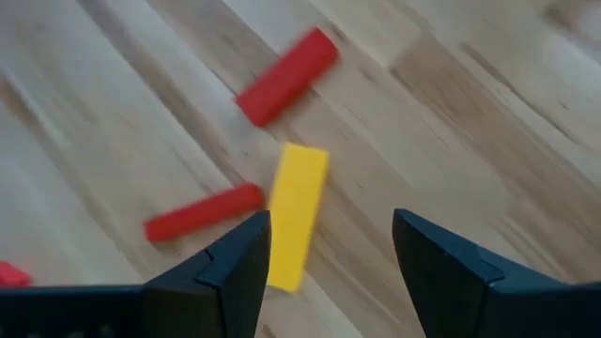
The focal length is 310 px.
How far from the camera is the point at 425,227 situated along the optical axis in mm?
89

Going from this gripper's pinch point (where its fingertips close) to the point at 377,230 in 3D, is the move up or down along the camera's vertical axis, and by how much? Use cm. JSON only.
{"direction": "down", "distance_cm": 2.2}

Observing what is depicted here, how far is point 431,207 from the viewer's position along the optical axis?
198 mm

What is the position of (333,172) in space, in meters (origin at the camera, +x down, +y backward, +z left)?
(0.002, -0.209, -0.019)

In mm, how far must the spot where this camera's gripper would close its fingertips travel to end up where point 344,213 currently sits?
98

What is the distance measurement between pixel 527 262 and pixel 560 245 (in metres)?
0.022

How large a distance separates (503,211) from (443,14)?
0.139 m

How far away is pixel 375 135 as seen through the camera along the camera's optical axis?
0.683 ft

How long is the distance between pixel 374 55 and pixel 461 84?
6.2 cm

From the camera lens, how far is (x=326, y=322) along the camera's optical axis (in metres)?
0.199

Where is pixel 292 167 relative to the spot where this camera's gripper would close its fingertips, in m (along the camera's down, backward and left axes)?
(-0.020, -0.088, 0.020)

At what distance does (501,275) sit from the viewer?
0.201 feet

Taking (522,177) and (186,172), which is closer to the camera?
(522,177)

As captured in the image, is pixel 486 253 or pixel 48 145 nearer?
pixel 486 253

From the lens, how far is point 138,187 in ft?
0.754

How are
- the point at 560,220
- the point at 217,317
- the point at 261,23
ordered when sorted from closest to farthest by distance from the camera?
1. the point at 217,317
2. the point at 560,220
3. the point at 261,23

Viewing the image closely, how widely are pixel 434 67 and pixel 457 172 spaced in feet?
0.241

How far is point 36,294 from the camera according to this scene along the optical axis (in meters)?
0.036

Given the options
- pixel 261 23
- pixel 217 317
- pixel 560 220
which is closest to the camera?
pixel 217 317

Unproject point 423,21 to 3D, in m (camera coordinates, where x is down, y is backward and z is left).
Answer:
(-0.104, -0.212, -0.082)

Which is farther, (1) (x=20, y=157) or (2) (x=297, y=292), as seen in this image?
(1) (x=20, y=157)

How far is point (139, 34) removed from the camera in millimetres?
245

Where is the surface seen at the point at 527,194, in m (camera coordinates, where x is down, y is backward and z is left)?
(0.016, -0.190, -0.139)

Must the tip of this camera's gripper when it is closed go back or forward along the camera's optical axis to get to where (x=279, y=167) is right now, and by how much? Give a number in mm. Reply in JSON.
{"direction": "forward", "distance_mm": 89}

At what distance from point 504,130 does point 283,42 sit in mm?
164

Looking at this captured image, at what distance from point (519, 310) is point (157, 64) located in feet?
0.873

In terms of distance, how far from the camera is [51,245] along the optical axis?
23.5cm
